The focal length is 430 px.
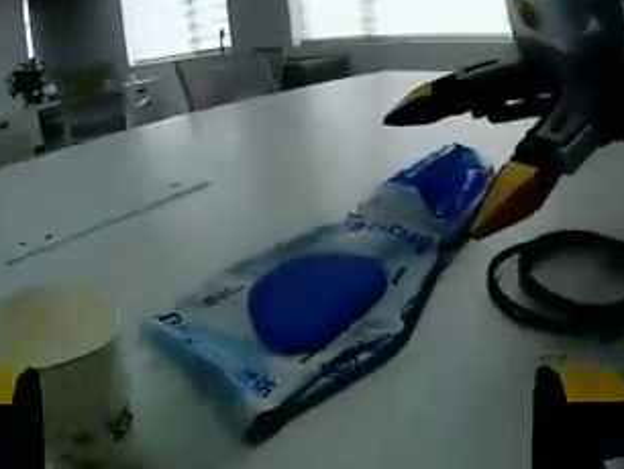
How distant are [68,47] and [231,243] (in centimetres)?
572.8

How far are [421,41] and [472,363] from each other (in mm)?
2438

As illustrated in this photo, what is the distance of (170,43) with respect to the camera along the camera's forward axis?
3.666m

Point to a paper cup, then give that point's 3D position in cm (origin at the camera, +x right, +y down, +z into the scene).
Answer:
[62,380], at (-9.2, 5.8, 13.8)

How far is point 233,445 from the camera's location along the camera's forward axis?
0.656 ft

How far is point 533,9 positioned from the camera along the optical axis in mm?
220

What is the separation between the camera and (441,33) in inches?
87.95

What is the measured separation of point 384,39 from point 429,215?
7.885 ft

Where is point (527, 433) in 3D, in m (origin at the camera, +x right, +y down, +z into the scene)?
(0.107, 0.104, 0.183)

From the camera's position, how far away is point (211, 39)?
332.7 cm

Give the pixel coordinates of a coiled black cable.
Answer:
[574,278]

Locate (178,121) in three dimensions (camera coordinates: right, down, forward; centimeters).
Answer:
(-36.5, -30.2, 111.2)

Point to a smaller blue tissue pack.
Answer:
(439, 182)

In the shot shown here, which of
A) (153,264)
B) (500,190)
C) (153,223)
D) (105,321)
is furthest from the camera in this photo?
(153,223)

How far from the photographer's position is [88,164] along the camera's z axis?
30.01 inches

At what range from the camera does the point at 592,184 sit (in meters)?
0.451

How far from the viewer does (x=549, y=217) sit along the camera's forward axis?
39.3 cm

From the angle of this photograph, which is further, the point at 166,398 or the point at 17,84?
the point at 17,84

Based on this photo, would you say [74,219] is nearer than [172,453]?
No

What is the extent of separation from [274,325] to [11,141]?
282.9cm
